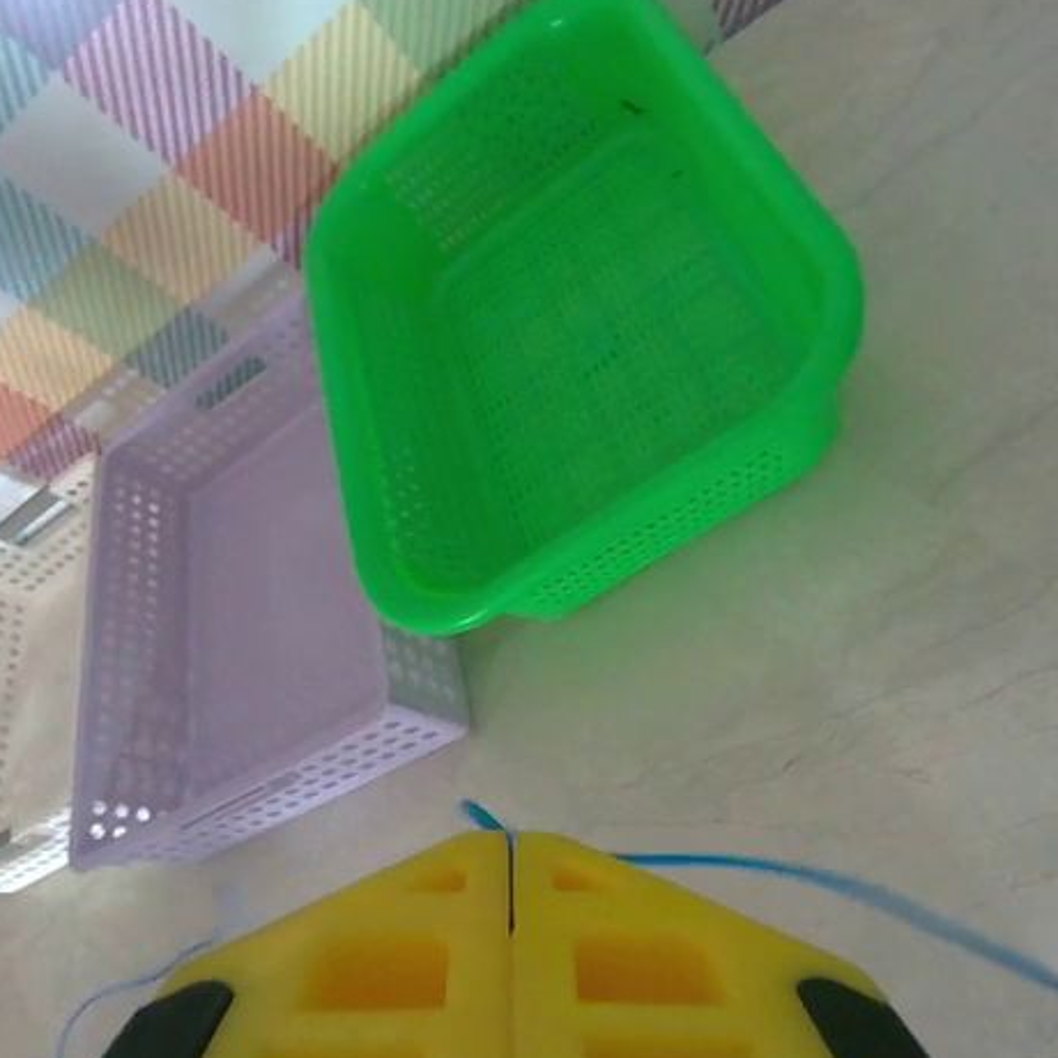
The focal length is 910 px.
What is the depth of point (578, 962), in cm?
7.0
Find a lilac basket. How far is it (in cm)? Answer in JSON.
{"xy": [247, 688], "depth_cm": 61.7}
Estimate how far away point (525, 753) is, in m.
0.467
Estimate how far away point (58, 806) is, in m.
0.563
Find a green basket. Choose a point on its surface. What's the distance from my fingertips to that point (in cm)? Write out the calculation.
Where the fingertips would meet: pixel (509, 882), depth: about 9.3 cm
Green basket: pixel (589, 302), depth: about 55.7 cm
Ahead = object depth - fingertip depth = 55.7 - 9.3 = 46.4 cm
Right of the fingertips: about 5.7 cm
Down from the fingertips: about -18.2 cm
Distance = sqrt(ahead^2 + right^2 + down^2) = sqrt(46.4^2 + 5.7^2 + (-18.2)^2) = 50.2 cm
